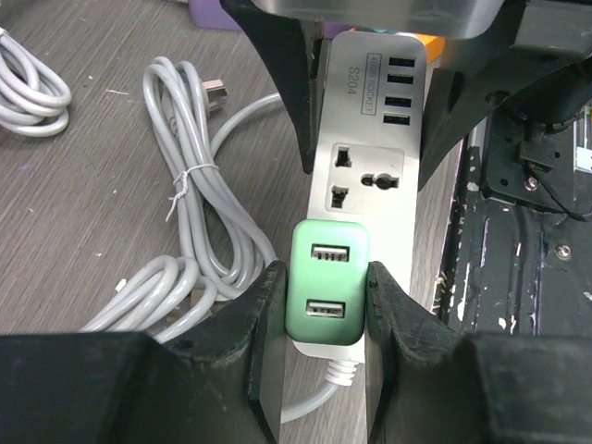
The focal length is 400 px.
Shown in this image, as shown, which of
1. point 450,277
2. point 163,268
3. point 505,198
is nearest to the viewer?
point 163,268

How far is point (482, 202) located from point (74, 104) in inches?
12.23

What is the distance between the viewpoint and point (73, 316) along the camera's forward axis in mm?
245

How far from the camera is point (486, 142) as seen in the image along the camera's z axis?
0.999 feet

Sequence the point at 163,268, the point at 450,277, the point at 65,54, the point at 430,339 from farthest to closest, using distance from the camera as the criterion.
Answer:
the point at 65,54 > the point at 450,277 > the point at 163,268 > the point at 430,339

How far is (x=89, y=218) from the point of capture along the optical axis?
0.887 feet

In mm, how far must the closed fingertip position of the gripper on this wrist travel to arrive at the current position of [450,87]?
87

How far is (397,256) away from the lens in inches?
6.77

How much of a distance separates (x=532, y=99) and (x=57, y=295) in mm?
354

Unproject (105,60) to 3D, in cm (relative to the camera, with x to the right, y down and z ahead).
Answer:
(-14.8, -12.6, 32.4)

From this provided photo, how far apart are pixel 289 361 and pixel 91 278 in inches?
5.19

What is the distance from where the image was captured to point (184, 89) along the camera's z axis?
27.4cm

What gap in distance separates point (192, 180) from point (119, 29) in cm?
17.5

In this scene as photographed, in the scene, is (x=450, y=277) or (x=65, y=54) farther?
(x=65, y=54)

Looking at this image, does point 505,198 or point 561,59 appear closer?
point 561,59

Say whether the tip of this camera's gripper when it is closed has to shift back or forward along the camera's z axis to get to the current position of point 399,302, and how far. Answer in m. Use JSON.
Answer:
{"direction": "back", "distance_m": 0.047}

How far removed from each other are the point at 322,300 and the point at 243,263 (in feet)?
0.429

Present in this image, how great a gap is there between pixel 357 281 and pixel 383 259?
1.95 inches

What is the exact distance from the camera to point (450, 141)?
16.5cm

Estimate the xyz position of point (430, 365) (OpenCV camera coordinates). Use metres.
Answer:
(0.015, 0.016, 0.042)

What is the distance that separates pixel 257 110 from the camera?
312 mm

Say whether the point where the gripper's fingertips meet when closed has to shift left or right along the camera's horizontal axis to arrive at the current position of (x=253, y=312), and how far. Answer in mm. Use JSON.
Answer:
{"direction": "left", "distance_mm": 20}

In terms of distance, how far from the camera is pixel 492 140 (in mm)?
300

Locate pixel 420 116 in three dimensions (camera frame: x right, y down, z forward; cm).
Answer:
(5.8, -4.9, 18.3)

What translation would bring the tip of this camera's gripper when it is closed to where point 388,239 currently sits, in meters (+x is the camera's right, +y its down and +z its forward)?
(0.031, -0.011, 0.025)

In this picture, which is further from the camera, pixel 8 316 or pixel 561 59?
pixel 8 316

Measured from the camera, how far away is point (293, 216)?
0.277m
